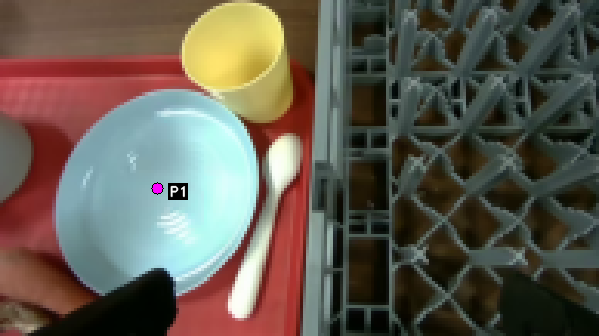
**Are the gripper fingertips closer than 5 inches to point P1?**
No.

